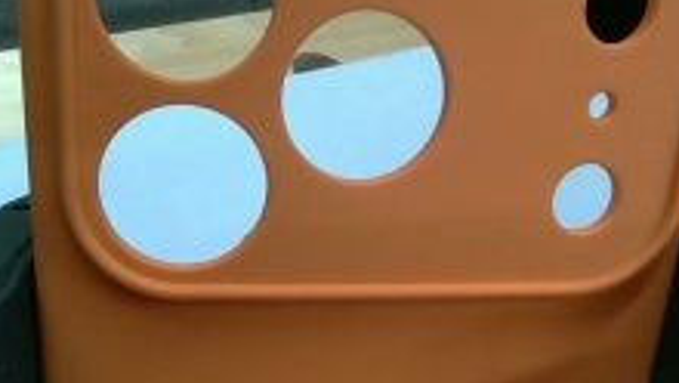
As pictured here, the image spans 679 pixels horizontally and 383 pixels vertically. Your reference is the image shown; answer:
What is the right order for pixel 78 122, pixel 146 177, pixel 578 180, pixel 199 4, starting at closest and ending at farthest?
pixel 78 122 → pixel 146 177 → pixel 578 180 → pixel 199 4

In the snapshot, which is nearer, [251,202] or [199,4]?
[251,202]

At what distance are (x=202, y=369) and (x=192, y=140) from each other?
35.8cm

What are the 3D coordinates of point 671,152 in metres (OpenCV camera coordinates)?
(0.038, -0.004, 0.081)

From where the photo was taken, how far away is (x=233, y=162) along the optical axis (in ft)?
1.38

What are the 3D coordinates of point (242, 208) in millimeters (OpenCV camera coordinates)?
(-59, 10, 397)

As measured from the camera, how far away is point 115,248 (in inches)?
2.79

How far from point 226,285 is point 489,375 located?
0.04 metres

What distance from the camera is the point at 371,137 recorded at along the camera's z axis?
483 millimetres

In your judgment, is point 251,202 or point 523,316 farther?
point 251,202

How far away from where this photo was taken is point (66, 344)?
0.242ft

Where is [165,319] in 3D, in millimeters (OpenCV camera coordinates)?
(-20, 15, 75)

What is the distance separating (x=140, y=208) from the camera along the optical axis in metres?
0.37

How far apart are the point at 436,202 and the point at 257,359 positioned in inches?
1.10

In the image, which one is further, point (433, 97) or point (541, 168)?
point (433, 97)

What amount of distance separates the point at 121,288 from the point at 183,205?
1.043 ft

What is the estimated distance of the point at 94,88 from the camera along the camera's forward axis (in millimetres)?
66

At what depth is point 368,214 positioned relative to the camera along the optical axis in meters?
0.08

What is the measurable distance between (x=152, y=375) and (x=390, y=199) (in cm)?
3.4

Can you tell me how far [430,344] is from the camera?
3.23 inches

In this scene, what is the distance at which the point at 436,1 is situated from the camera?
0.07 meters

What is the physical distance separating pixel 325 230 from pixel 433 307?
0.02 meters

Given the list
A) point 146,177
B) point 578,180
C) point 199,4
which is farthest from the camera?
point 199,4
